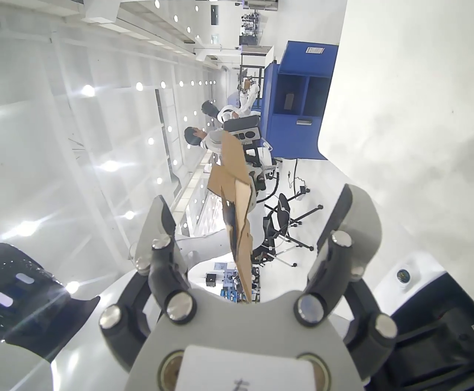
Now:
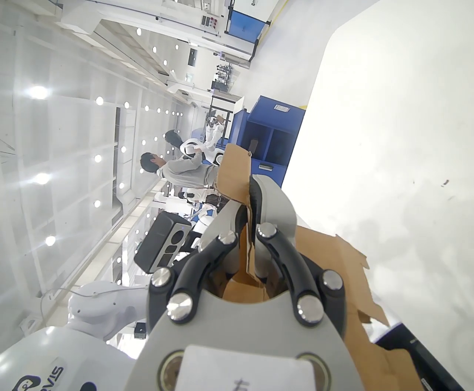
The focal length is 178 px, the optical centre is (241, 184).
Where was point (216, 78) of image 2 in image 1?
[243, 32]
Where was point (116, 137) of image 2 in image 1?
[161, 118]
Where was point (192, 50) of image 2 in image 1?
[212, 7]
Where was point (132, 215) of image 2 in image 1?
[189, 187]
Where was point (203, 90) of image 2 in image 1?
[231, 50]
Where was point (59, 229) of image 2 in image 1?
[134, 205]
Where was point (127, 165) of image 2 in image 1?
[176, 143]
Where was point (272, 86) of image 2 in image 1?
[308, 23]
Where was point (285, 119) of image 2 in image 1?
[320, 63]
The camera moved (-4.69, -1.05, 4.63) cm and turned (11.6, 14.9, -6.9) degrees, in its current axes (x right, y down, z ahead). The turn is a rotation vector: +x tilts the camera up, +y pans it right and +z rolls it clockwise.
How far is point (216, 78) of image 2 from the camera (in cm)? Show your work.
In image 1: (243, 32)
Lens distortion: too large to triangulate
Depth ~ 608.2 cm
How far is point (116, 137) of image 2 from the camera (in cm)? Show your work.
In image 1: (161, 118)
Lens distortion: too large to triangulate
Depth ~ 477.7 cm
